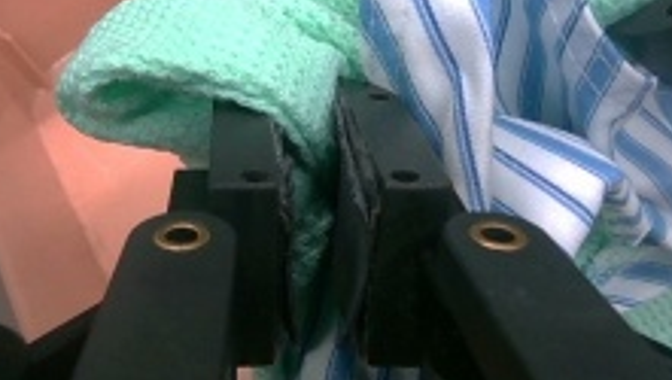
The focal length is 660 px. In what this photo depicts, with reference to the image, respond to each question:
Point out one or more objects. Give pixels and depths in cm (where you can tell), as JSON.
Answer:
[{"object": "striped cloth", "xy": [506, 41]}, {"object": "green towel", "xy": [220, 56], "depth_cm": 9.5}]

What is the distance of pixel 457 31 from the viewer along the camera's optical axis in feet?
0.314

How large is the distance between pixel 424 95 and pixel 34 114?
0.216 m

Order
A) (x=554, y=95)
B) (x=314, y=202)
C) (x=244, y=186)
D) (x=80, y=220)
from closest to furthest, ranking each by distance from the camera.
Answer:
(x=244, y=186) < (x=314, y=202) < (x=554, y=95) < (x=80, y=220)

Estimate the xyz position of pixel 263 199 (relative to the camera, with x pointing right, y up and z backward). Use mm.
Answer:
(-9, -1, -81)

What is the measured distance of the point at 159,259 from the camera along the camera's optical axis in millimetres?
71

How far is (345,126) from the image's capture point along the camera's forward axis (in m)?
0.097

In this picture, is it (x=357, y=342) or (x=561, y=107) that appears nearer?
(x=357, y=342)

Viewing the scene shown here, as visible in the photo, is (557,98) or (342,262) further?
(557,98)

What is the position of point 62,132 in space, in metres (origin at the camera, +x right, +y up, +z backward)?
(-0.113, 0.024, -0.259)

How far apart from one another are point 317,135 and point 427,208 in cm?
2.5

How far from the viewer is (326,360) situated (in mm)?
97

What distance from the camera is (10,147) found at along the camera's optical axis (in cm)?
21.3

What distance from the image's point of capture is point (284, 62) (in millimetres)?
99

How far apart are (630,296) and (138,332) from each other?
0.346 feet

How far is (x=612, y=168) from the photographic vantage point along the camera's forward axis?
0.104 meters

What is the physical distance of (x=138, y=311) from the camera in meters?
0.063
